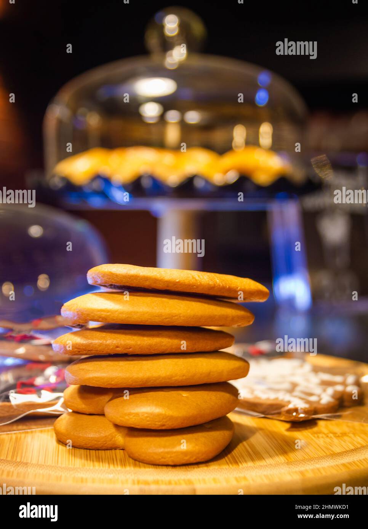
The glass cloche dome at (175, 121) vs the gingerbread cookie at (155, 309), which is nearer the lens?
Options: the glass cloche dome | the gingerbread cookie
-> the gingerbread cookie
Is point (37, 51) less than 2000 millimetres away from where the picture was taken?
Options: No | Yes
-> Yes
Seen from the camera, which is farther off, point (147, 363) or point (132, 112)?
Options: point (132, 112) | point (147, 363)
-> point (132, 112)
